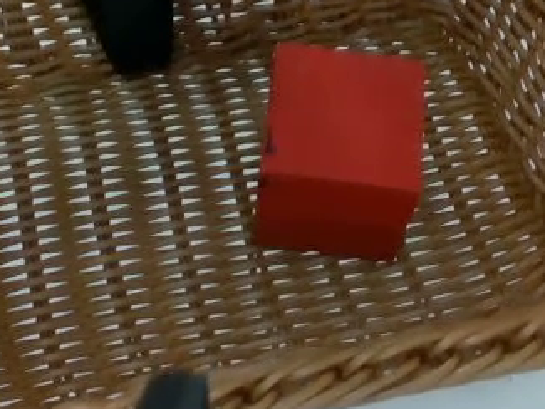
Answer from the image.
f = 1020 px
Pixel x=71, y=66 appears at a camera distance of 51 cm.
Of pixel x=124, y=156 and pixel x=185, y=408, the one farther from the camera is pixel x=124, y=156.
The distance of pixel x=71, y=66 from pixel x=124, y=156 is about 5 cm.
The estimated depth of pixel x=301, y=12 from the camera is 54 cm.
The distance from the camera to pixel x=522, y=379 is 54 cm.
